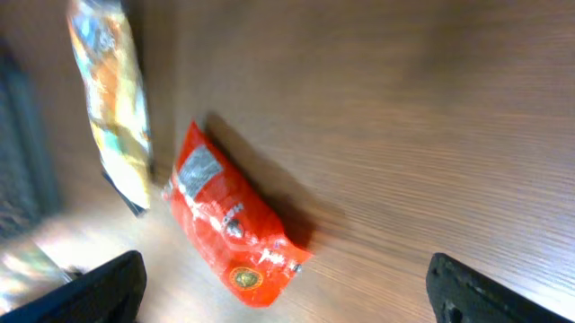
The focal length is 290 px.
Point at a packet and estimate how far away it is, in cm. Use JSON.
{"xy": [232, 227], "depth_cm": 24.0}
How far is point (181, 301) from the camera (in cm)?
41.1
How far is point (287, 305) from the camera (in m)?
0.27
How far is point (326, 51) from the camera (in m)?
0.19
